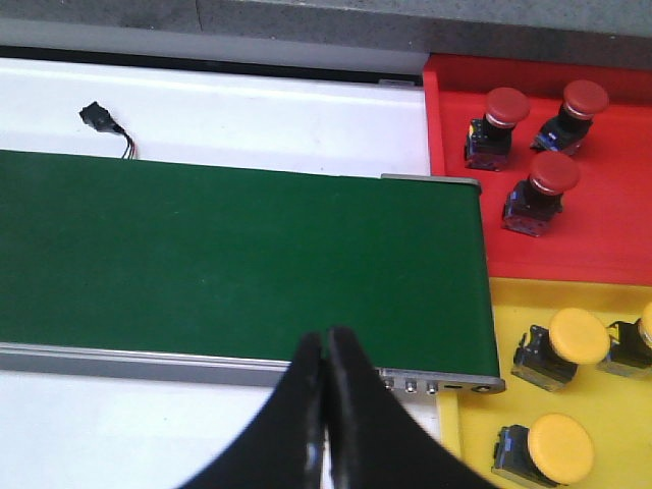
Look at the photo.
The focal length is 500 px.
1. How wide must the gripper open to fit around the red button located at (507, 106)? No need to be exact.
4 cm
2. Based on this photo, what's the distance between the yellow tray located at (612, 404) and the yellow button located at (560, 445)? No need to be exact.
12 cm
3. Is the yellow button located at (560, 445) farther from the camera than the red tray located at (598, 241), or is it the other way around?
The red tray
